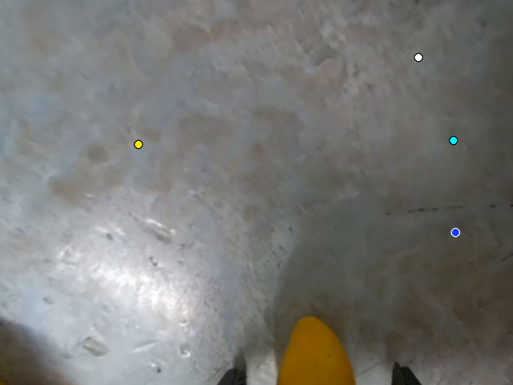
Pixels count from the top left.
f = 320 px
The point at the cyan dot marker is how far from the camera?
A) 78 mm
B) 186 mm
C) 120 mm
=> A
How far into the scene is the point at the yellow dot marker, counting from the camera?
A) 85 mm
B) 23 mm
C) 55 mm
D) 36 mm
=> A
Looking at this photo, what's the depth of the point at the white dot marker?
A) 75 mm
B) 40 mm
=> A
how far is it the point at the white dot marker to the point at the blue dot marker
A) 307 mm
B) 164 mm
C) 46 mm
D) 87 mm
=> C
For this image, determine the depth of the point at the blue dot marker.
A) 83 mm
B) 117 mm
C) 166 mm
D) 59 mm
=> A
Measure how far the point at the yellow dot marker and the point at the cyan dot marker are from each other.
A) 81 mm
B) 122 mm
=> A
